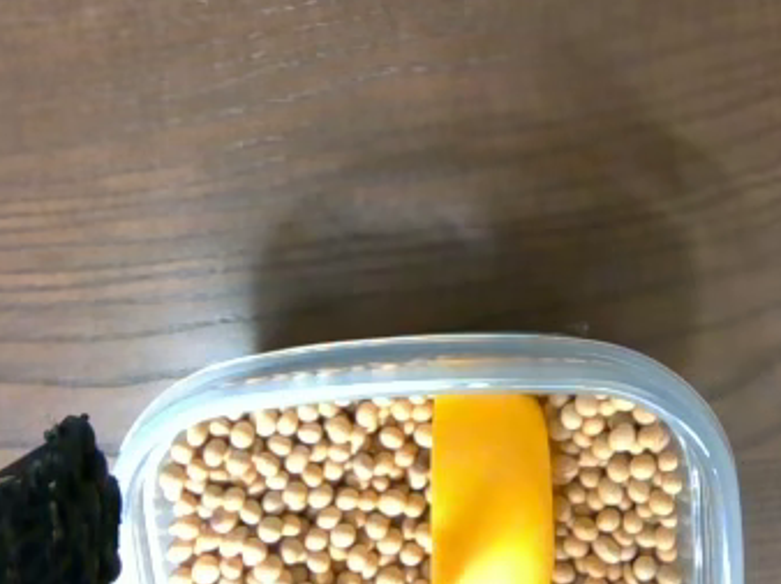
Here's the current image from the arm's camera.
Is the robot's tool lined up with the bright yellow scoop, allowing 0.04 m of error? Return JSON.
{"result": false}
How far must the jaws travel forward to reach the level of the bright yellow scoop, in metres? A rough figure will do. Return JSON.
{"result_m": 0.07}
